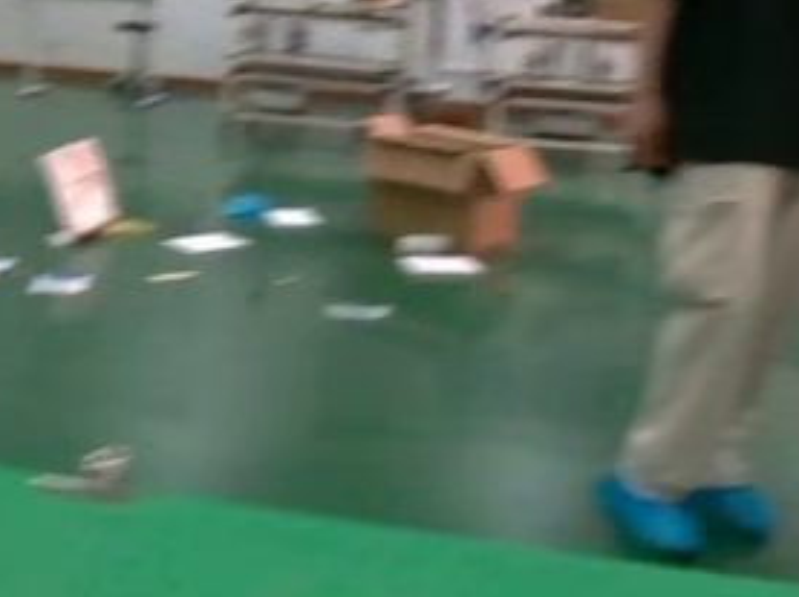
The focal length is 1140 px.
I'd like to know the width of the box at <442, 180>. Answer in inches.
about 15.7 inches
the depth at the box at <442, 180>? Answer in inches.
about 170.8 inches
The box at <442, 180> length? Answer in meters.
about 0.612 meters
